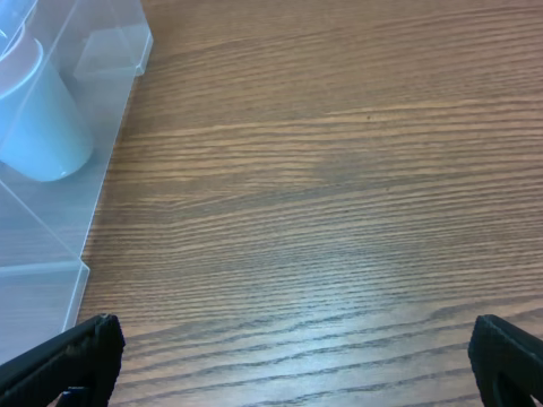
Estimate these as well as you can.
How far apart sideways are the gripper tips and the container at x=39, y=61, and in what direction, in centimeters? left: 14.2
At what distance from the camera does the container at x=39, y=61 appear, in centimeters? 20.4
End effector frame, image vertical: up or down toward the container at x=39, y=61? up
